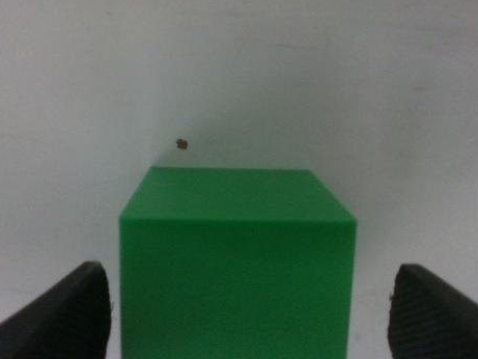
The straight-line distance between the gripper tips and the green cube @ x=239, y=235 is 0.9 inches.
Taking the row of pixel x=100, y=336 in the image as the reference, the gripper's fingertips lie above it.
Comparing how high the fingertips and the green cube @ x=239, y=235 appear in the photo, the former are lower.
